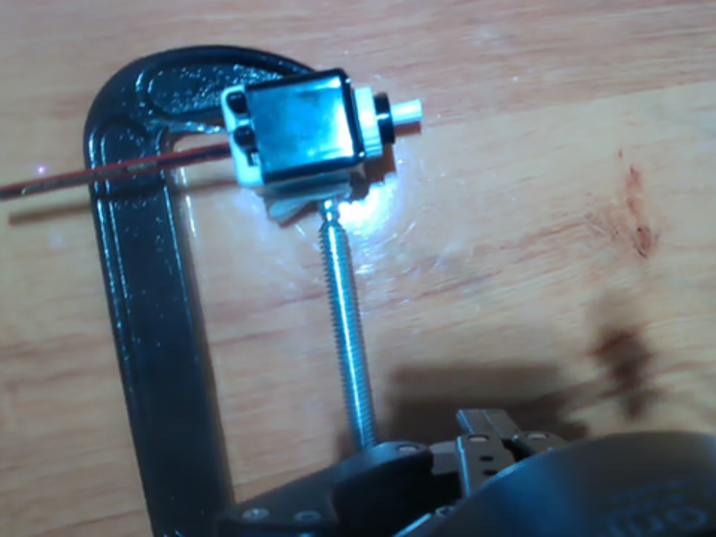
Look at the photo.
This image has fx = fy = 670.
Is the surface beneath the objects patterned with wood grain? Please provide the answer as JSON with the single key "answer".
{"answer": "yes"}

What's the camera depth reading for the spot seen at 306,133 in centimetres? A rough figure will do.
Approximately 30cm.

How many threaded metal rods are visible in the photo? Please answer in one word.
One

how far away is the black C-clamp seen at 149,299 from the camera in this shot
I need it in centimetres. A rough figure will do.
Approximately 37cm.

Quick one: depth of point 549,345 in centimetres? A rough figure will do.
Approximately 38cm.

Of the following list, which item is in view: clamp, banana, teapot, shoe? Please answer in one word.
Clamp

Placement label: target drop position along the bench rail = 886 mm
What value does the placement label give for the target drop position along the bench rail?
The target drop position along the bench rail is 886 mm.

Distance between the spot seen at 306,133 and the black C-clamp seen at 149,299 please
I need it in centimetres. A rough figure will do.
Approximately 14cm.

